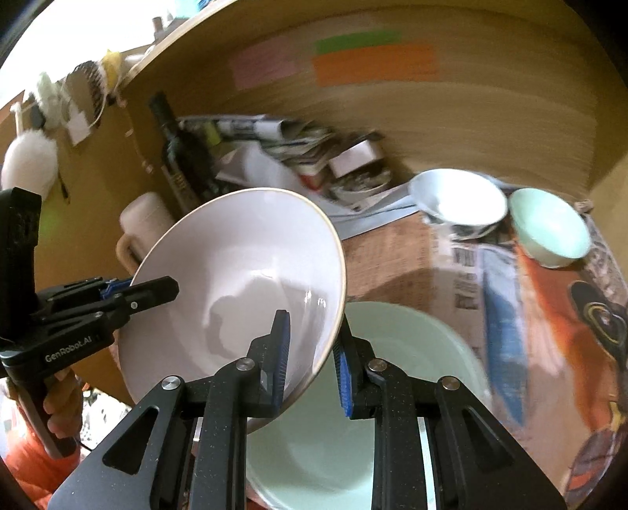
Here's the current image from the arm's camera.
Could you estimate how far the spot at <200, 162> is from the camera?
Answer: The depth of the spot at <200, 162> is 30.3 centimeters.
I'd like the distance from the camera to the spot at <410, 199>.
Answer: Along the camera's viewing axis, the spot at <410, 199> is 34.9 centimeters out.
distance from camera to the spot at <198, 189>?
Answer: In camera coordinates, the spot at <198, 189> has a depth of 31.6 centimeters.
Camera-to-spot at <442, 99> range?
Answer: The spot at <442, 99> lies at roughly 27.2 centimeters from the camera.
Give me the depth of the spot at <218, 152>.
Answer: The spot at <218, 152> lies at roughly 33.7 centimeters from the camera.
